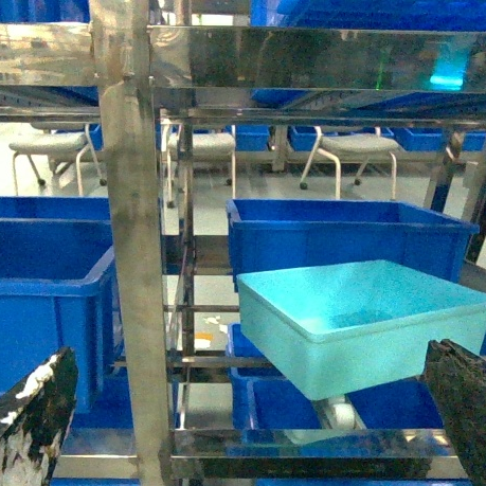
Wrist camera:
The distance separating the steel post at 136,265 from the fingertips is 26.2 centimetres.
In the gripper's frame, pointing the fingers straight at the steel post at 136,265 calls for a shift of 7.3 centimetres left and 10.9 centimetres down.
